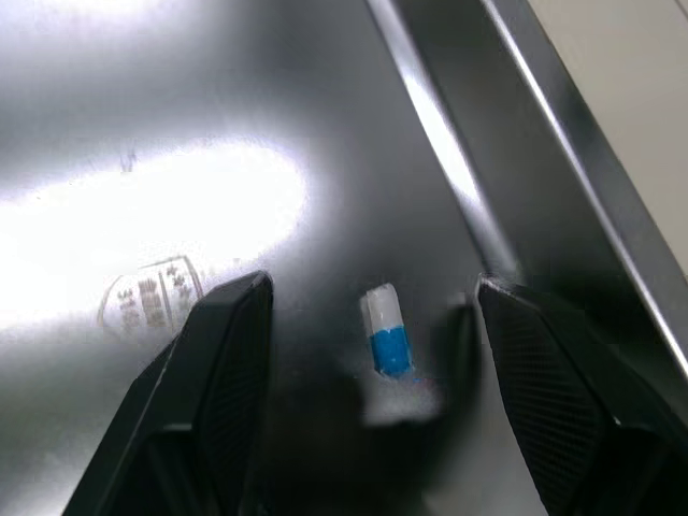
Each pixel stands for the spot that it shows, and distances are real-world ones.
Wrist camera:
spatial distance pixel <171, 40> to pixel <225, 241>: 0.06 m
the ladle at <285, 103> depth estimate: not in the image
